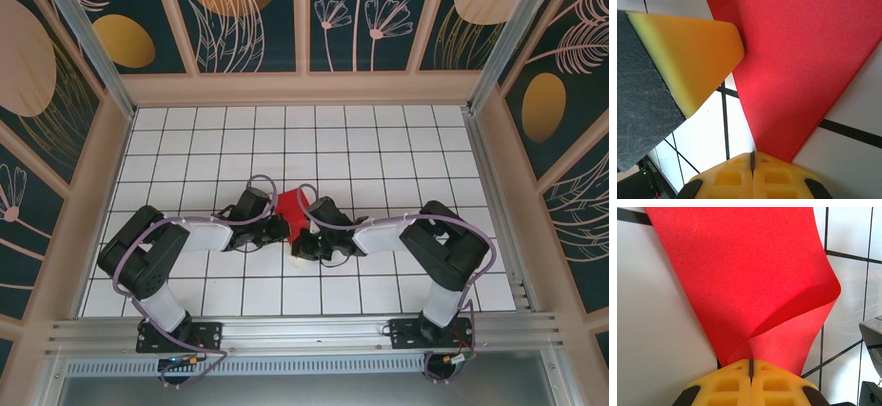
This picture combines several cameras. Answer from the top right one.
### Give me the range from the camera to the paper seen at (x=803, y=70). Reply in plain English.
Relative to the camera, the paper seen at (x=803, y=70) sits at a depth of 6.0 cm.

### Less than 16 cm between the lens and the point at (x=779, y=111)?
yep

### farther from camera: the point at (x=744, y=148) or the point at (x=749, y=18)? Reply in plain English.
In this photo, of the point at (x=744, y=148) and the point at (x=749, y=18), the more distant one is the point at (x=744, y=148).

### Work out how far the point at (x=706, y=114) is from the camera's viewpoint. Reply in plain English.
The camera is separated from the point at (x=706, y=114) by 12.1 cm.

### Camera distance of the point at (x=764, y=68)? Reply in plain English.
The point at (x=764, y=68) lies at roughly 7.2 cm from the camera.

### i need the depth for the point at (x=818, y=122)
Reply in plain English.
Seen from the camera, the point at (x=818, y=122) lies at a depth of 6.2 cm.

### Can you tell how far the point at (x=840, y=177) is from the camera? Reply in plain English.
The point at (x=840, y=177) appears at a camera distance of 6.3 cm.

